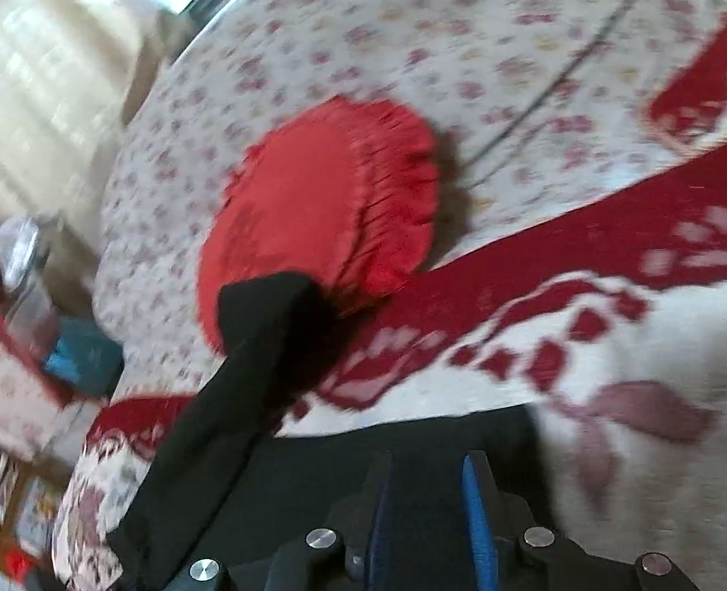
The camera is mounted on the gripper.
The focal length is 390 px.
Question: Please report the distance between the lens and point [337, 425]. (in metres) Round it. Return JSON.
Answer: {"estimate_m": 0.28}

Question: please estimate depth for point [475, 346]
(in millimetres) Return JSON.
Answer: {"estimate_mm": 239}

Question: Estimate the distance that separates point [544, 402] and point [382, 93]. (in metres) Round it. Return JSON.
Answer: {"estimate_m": 0.49}

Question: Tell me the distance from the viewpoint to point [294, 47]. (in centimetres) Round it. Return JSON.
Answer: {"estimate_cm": 52}

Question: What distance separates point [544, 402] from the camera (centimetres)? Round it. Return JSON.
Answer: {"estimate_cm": 18}

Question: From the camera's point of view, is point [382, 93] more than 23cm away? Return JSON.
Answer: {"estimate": true}

